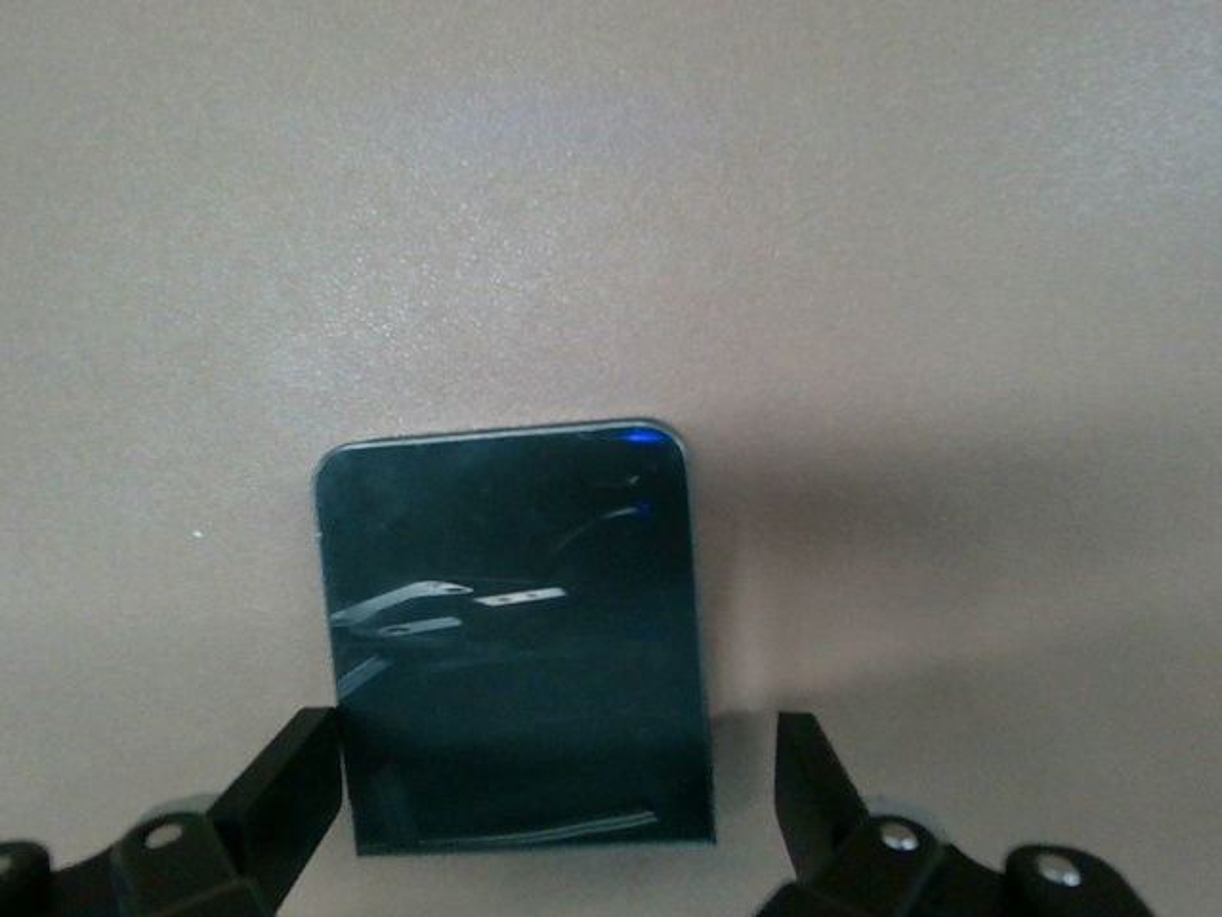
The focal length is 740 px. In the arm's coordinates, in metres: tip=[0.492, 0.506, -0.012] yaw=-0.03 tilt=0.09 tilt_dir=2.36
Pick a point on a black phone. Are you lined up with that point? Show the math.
Black phone: pixel (518, 631)
Where the gripper would land: (567, 730)
Error right in the image ≈ -0.007 m
Error up in the image ≈ 0.029 m
Image right, in the arm's axes = (cos(yaw), sin(yaw)) = (cos(-0.03), sin(-0.03)) = (1.000, -0.030)
Image up, in the arm's axes = (-sin(yaw), cos(yaw)) = (0.030, 1.000)
Move = error right × image right + error up × image up = -0.007 × (1.000, -0.030) + 0.029 × (0.030, 1.000) = (-0.006, 0.029) m
Goal = tip + move = (0.492, 0.506) + (-0.006, 0.029) = (0.486, 0.535) m
Distance to move = √((-0.006)² + 0.029²) = 0.030 m
Lined up (within 0.02 m)? 0.030 ≥ 0.02, so no
